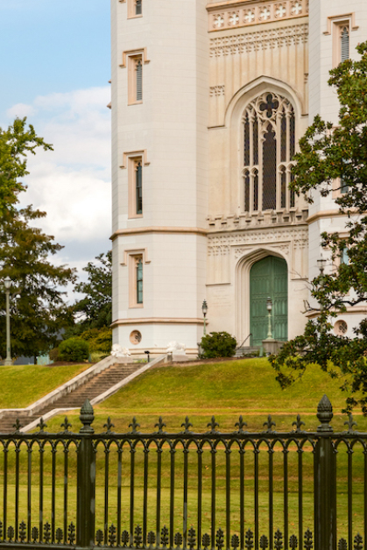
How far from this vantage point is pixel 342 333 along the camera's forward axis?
41.6 meters

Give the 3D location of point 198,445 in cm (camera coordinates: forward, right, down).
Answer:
(1118, 15, 166)

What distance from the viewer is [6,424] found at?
3518 centimetres

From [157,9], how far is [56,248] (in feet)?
76.5

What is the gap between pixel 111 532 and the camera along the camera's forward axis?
1177cm

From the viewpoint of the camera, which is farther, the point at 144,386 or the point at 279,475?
the point at 144,386

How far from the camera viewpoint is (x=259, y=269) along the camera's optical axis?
4941cm

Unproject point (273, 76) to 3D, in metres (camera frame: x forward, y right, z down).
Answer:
(49.85, 3.93, -8.65)

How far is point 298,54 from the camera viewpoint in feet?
162

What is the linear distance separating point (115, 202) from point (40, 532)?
3879 cm

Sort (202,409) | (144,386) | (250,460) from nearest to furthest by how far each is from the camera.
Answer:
(250,460) → (202,409) → (144,386)

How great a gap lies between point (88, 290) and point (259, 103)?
25.1 meters

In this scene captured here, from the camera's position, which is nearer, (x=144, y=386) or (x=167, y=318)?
(x=144, y=386)

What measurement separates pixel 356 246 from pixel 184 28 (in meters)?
28.1

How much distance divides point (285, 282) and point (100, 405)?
1407 cm

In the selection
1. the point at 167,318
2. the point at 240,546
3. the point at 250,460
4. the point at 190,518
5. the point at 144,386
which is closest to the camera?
the point at 240,546

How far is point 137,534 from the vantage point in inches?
453

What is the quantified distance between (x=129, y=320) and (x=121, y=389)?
8.23 meters

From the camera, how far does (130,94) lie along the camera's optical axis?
4962 centimetres

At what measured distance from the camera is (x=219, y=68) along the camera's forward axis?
50.4 meters

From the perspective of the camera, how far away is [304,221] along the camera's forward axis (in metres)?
48.0

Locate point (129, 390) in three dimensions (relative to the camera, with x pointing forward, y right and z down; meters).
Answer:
(40.00, -1.90, 4.02)
